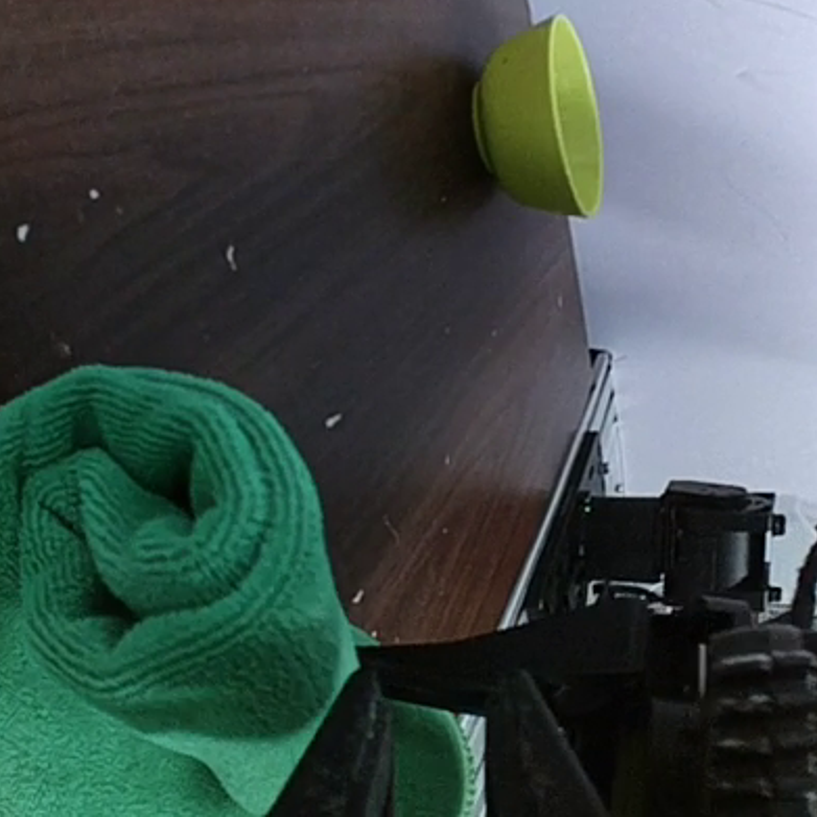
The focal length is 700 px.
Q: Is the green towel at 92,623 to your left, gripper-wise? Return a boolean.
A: true
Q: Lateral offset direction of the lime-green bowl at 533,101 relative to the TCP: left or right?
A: right
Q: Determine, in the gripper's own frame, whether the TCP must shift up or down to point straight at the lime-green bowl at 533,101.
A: up
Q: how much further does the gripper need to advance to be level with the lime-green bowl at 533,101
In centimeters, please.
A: 27.6
